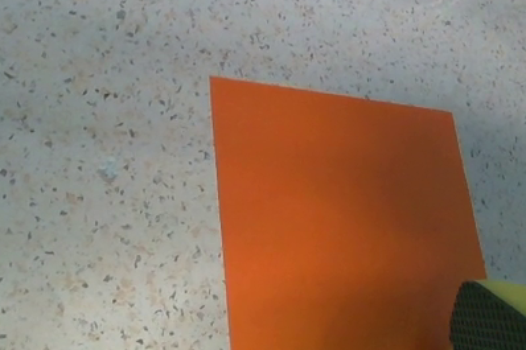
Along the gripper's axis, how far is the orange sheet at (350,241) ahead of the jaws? About 138 millimetres
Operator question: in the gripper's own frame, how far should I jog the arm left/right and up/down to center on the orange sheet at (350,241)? Right: 73 millimetres and down: 104 millimetres
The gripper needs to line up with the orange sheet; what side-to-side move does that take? Right: 73 millimetres
